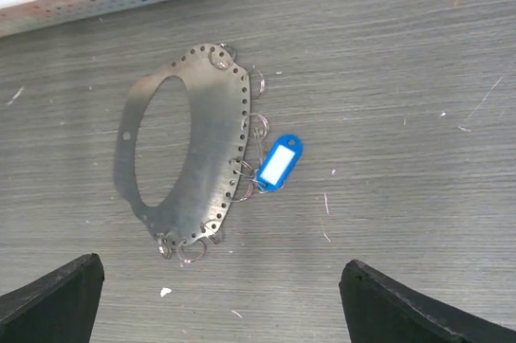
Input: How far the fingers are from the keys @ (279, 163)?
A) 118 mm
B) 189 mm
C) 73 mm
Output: B) 189 mm
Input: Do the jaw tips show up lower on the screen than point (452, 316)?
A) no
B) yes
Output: A) no
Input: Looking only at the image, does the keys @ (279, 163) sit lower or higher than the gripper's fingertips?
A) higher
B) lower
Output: A) higher
